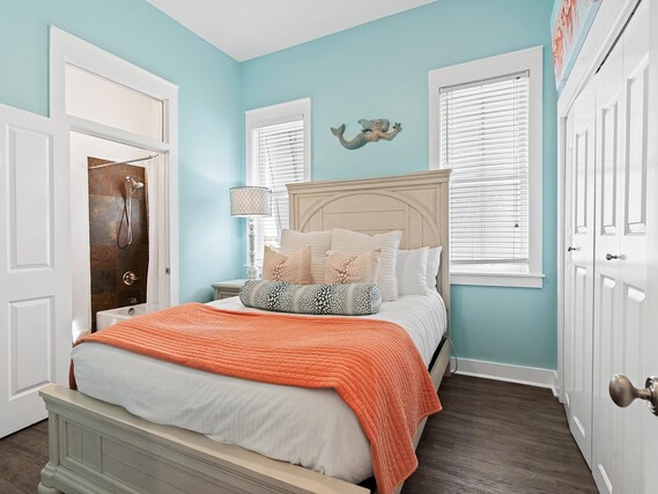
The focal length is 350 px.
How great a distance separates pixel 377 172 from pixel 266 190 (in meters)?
1.13

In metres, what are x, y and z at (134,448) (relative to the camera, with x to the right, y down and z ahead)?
(-0.74, 0.76, 1.36)

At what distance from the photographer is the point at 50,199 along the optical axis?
239 cm

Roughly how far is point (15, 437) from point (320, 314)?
6.41ft

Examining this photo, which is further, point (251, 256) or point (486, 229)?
point (251, 256)

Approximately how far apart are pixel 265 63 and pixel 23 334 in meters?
3.25

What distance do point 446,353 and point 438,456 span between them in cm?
93

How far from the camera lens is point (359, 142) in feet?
10.8

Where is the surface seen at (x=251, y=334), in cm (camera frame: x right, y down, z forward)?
(-35, 39, 159)

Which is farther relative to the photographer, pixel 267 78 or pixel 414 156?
pixel 267 78

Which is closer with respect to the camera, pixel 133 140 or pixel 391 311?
pixel 391 311

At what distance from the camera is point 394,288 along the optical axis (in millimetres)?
2398

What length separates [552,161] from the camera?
8.47ft

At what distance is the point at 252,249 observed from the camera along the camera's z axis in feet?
13.4

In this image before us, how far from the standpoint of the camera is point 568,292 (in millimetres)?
2050

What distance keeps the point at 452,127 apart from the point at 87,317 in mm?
4165

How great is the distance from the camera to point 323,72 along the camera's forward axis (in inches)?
138

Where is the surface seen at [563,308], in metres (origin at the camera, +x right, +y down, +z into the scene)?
(1.52, 0.39, 2.20)

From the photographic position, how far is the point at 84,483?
5.01 feet

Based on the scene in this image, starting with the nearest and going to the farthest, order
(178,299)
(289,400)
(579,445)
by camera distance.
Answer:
(289,400), (579,445), (178,299)

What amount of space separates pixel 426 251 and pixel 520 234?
79cm

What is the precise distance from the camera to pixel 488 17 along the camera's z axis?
9.09 feet

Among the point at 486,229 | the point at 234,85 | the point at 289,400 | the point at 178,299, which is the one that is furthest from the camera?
the point at 234,85
